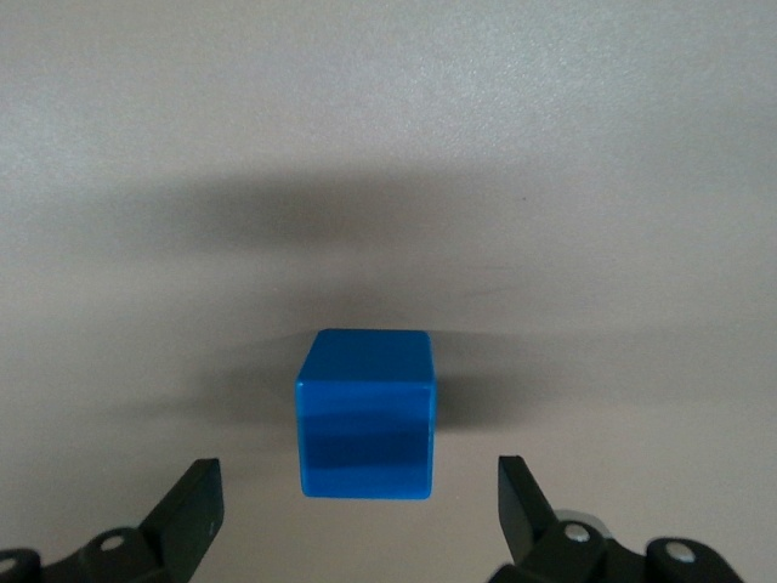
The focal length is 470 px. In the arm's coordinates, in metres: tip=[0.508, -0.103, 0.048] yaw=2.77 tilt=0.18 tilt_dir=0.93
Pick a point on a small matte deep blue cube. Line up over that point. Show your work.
Small matte deep blue cube: at (366, 381)
Where the gripper would land: (363, 448)
Gap right in the picture ~ 0.002 m
Gap up in the picture ~ 0.025 m
Picture right, in the arm's axes = (cos(yaw), sin(yaw)) = (cos(2.77), sin(2.77)) = (-0.932, 0.363)
Picture up, in the arm's axes = (-sin(yaw), cos(yaw)) = (-0.363, -0.932)
Move = gap right * picture right + gap up * picture up = 0.002 * (-0.932, 0.363) + 0.025 * (-0.363, -0.932) = (-0.011, -0.023) m
Target = tip + move = (0.508, -0.103) + (-0.011, -0.023) = (0.497, -0.126) m
Distance to move = sqrt((-0.011)**2 + (-0.023)**2) = 0.025 m
Lined up before the move (within 0.02 m)? 0.025 >= 0.02, so no
